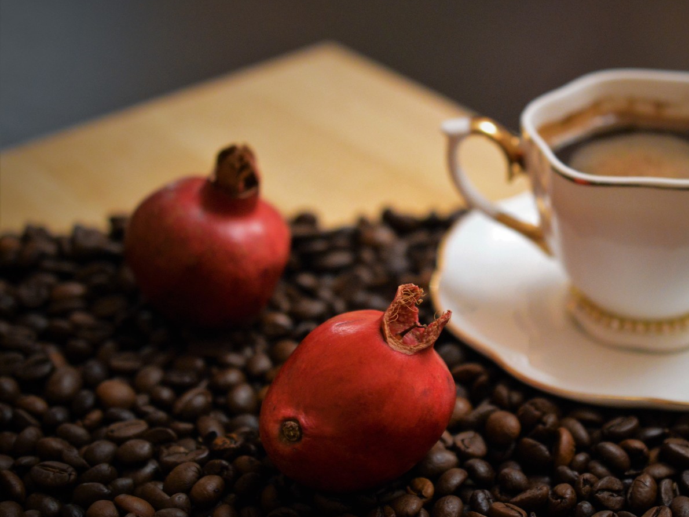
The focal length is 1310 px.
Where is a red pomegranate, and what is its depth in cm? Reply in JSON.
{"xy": [359, 399], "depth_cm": 30.0}
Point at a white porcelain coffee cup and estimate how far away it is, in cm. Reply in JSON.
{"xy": [642, 219], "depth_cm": 33.8}
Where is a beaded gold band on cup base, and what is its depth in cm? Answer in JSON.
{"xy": [647, 328], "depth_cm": 36.8}
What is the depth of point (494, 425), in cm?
33.8
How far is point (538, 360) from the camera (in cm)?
36.0
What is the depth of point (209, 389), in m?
0.354
